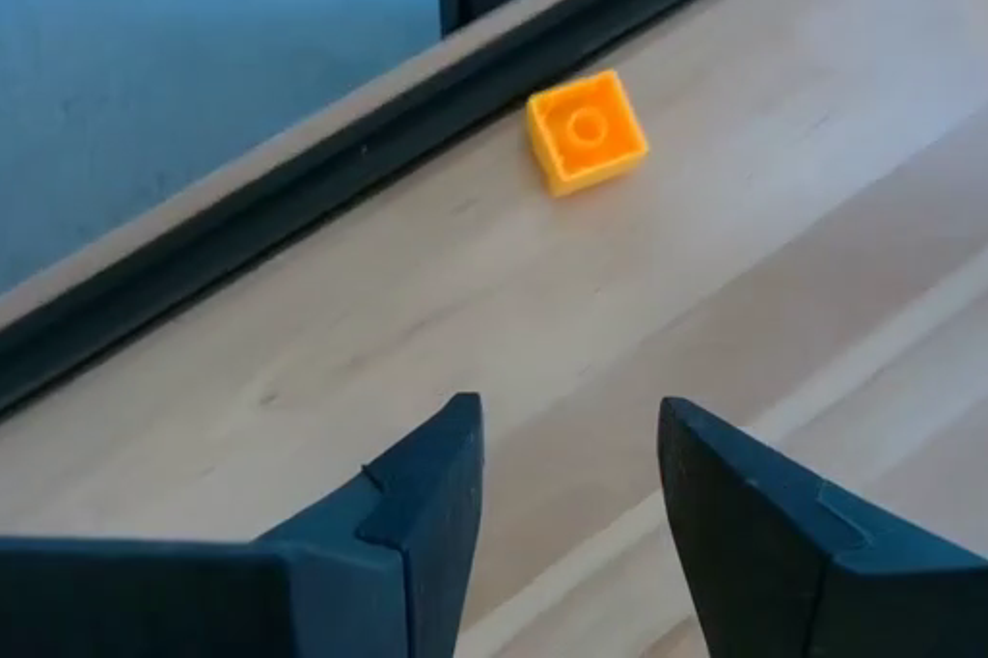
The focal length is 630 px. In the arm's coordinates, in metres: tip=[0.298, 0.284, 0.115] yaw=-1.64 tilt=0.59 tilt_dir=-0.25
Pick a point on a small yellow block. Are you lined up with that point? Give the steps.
Small yellow block: at (589, 143)
Going straight down, the gripper lands at: (502, 446)
Error right in the picture: about 0.028 m
Error up in the picture: about 0.103 m
Picture right, in the arm's axes = (cos(yaw), sin(yaw)) = (cos(-1.64), sin(-1.64)) = (-0.069, -0.998)
Picture up, in the arm's axes = (-sin(yaw), cos(yaw)) = (0.998, -0.069)
Move = error right * picture right + error up * picture up = 0.028 * (-0.069, -0.998) + 0.103 * (0.998, -0.069) = (0.101, -0.035) m
Target = tip + move = (0.298, 0.284) + (0.101, -0.035) = (0.399, 0.249) m
Length of the move = sqrt(0.101^2 + (-0.035)^2) = 0.107 m
Lined up (within 0.02 m)? 0.107 >= 0.02, so no
